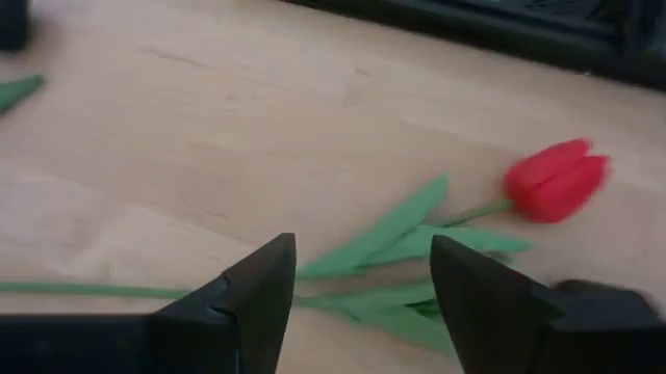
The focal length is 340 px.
how far from the red tulip at column 558, row 179 are the gripper tips right now
I need it in inches. No need to be exact. 4 in, roughly.
